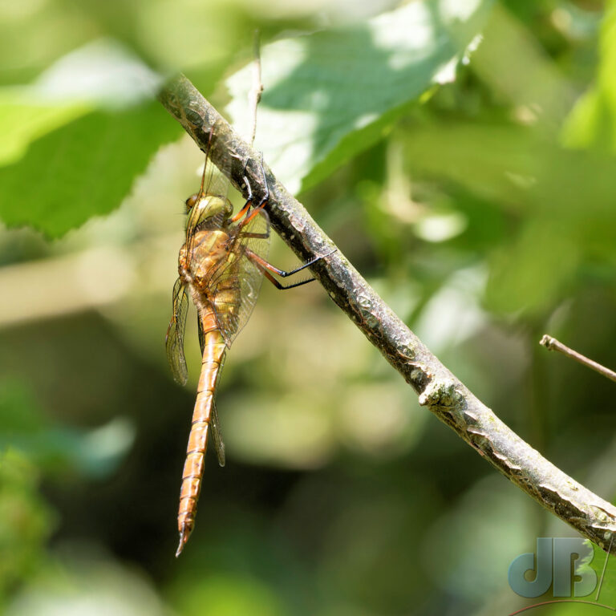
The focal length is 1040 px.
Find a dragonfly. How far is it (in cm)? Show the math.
Location: (216, 302)
Endpoints: (178, 553), (213, 129)
Apparent size = sqrt((213 - 178)^2 + (553 - 129)^2) = 425 px
True size: about 7.2 cm
Depth = focal length * true size / apparent size = 1040 * 7.2 / 425 = 17.6 cm
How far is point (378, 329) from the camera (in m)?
0.13
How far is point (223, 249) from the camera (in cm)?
17.6
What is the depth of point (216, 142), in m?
0.13
